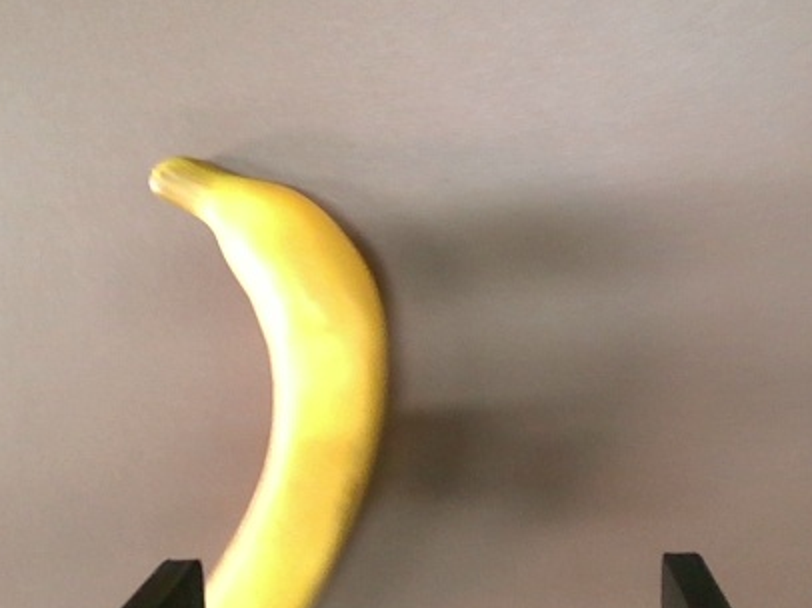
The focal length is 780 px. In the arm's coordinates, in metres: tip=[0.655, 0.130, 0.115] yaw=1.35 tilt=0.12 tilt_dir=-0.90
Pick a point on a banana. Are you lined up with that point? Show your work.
Banana: at (305, 277)
Spot straight below the gripper: (482, 390)
Gap right in the image ≈ -0.057 m
Gap up in the image ≈ 0.047 m
Image right, in the arm's axes = (cos(yaw), sin(yaw)) = (cos(1.35), sin(1.35)) = (0.219, 0.976)
Image up, in the arm's axes = (-sin(yaw), cos(yaw)) = (-0.976, 0.219)
Move = gap right · image right + gap up · image up = -0.057 · (0.219, 0.976) + 0.047 · (-0.976, 0.219) = (-0.058, -0.045) m
Goal = tip + move = (0.655, 0.130) + (-0.058, -0.045) = (0.597, 0.085) m
Distance to move = √((-0.058)² + (-0.045)²) = 0.073 m
Lined up (within 0.02 m)? 0.073 ≥ 0.02, so no
